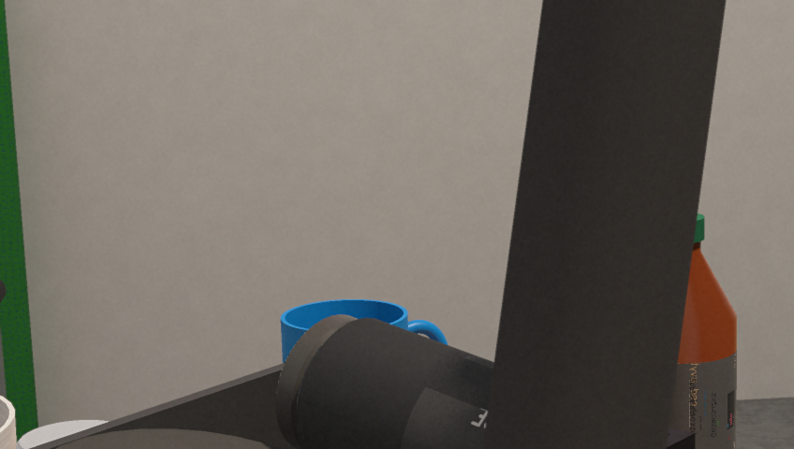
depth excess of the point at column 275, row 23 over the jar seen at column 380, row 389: 3.14 m.
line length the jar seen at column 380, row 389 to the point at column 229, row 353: 3.32 m.
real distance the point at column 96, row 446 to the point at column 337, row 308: 0.41 m.
